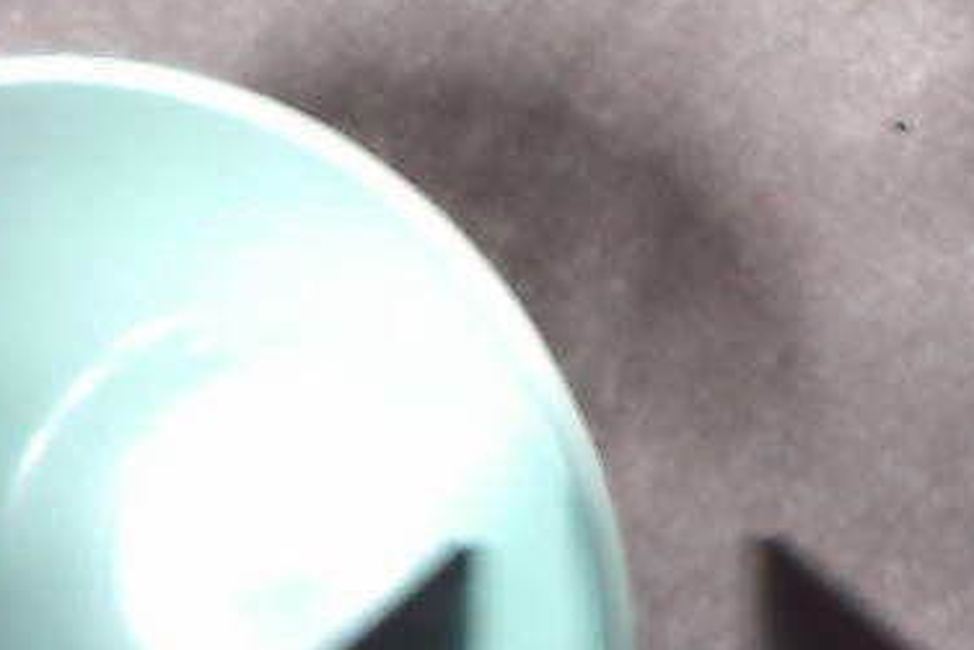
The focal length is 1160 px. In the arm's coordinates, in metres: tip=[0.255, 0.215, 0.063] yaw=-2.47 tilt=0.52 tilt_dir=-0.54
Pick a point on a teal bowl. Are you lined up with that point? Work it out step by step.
Teal bowl: at (143, 384)
Spot straight below the gripper: (620, 577)
Offset right in the picture ≈ -0.068 m
Offset up in the picture ≈ 0.020 m
Picture right, in the arm's axes = (cos(yaw), sin(yaw)) = (cos(-2.47), sin(-2.47)) = (-0.783, -0.622)
Picture up, in the arm's axes = (-sin(yaw), cos(yaw)) = (0.622, -0.783)
Move = offset right × picture right + offset up × picture up = -0.068 × (-0.783, -0.622) + 0.020 × (0.622, -0.783) = (0.066, 0.027) m
Goal = tip + move = (0.255, 0.215) + (0.066, 0.027) = (0.321, 0.242) m
Length of the move = √(0.066² + 0.027²) = 0.071 m
Lined up (within 0.02 m)? 0.071 ≥ 0.02, so no
